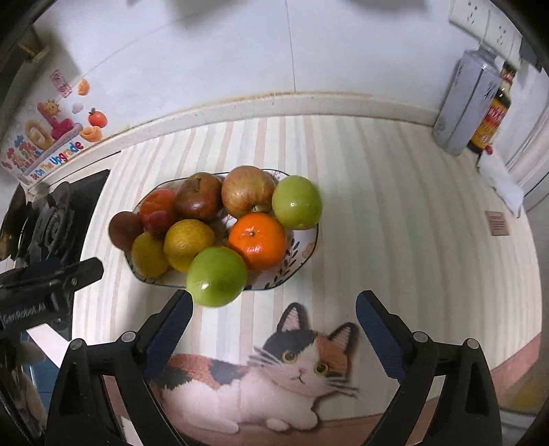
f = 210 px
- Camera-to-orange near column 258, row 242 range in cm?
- 20.8 centimeters
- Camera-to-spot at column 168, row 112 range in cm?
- 35.6 centimeters
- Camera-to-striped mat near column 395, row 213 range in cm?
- 26.0 centimeters
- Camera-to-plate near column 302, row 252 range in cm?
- 23.1 centimeters
